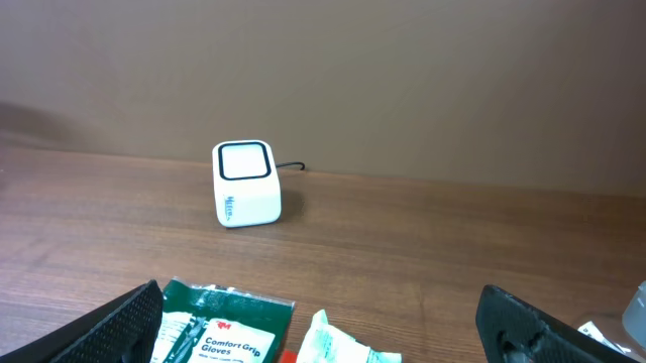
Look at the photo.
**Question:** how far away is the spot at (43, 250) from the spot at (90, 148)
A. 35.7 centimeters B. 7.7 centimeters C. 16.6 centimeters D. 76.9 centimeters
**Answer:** A

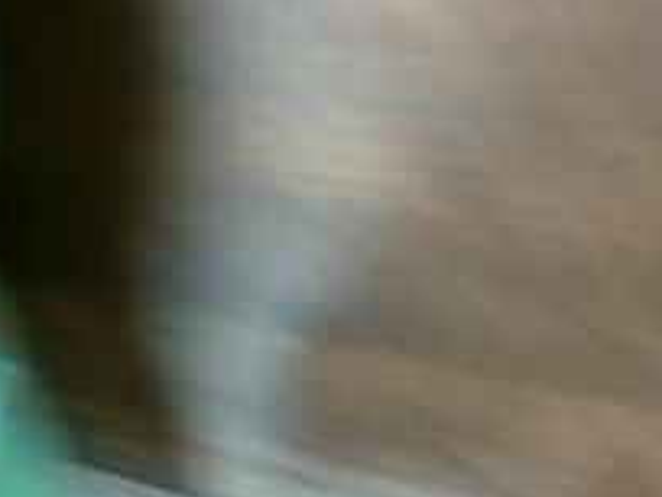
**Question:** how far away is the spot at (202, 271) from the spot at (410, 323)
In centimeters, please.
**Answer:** 2.1 centimeters

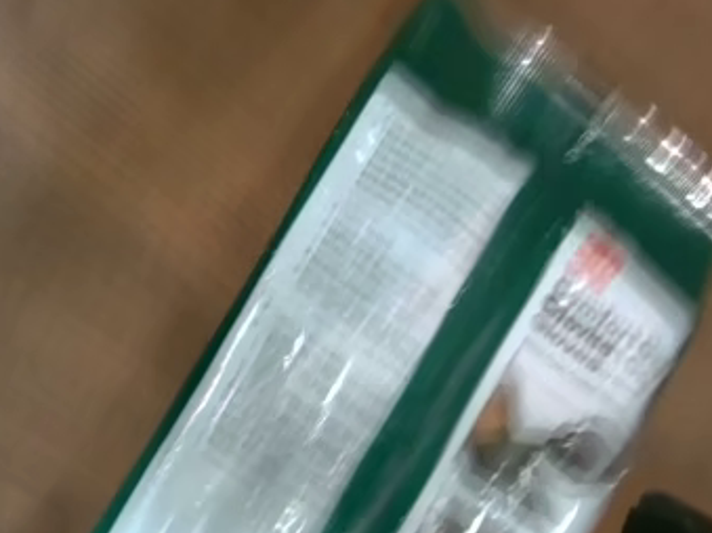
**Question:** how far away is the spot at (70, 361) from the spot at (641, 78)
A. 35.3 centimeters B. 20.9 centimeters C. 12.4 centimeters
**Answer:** B

